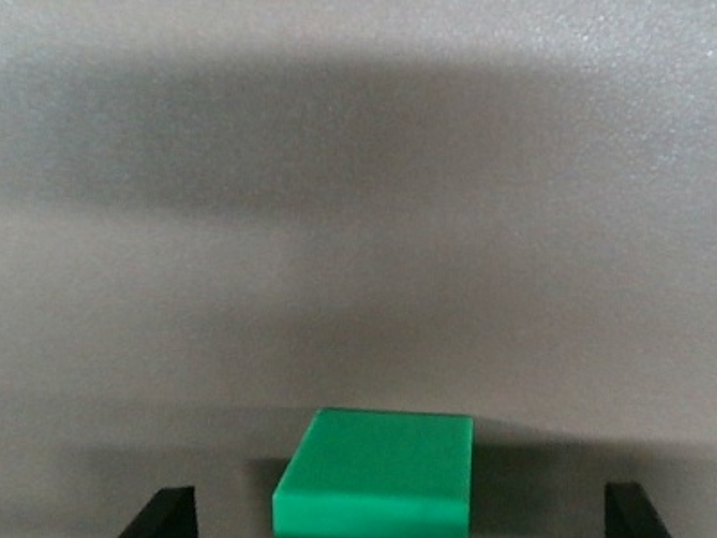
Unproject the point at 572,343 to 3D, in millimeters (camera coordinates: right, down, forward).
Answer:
(44, 15, 139)

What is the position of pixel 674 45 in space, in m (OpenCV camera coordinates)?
(0.058, -0.041, 0.120)

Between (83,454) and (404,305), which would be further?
(83,454)

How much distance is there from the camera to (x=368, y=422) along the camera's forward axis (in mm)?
147

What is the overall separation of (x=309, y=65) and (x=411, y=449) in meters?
0.08

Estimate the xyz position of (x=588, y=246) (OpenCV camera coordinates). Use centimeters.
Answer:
(4.6, -0.4, 13.3)

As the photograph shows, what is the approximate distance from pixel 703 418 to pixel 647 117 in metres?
0.06

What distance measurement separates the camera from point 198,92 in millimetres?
139

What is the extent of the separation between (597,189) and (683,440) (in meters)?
0.06

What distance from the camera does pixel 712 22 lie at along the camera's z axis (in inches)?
4.64

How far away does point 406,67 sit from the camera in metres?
0.13

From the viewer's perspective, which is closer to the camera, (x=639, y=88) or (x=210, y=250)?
(x=639, y=88)

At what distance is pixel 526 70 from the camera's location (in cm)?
12.6

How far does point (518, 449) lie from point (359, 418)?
35mm

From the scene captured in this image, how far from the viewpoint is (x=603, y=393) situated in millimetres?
140

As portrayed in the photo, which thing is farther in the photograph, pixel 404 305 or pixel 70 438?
pixel 70 438

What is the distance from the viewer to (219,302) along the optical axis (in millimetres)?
150

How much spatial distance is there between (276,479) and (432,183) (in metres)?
0.07

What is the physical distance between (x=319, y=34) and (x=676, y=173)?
0.07m

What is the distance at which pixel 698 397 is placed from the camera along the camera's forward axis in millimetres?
137

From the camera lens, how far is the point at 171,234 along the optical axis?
148 mm
